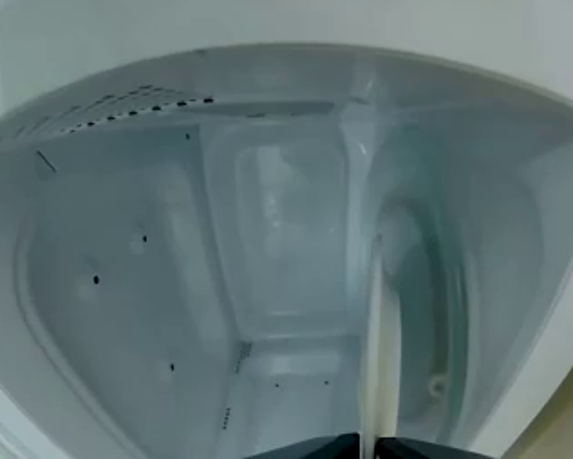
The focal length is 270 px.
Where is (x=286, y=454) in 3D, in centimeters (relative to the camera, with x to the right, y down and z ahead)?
(-0.4, 7.2, 7.1)

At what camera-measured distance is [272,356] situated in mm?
335

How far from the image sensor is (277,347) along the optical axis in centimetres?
34.3

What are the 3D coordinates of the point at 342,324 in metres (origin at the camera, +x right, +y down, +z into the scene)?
(0.072, 0.127, 0.347)

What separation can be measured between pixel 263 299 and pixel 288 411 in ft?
0.464

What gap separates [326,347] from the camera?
333 mm

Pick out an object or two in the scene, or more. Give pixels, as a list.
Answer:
- glass turntable (445, 290)
- white plate (375, 353)

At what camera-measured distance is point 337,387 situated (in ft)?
0.924

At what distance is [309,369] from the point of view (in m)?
0.312

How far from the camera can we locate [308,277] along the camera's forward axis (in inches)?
13.30

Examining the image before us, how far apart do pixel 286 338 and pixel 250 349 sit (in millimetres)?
50

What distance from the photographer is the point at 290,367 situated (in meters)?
0.319

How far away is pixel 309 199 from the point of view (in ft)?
0.993
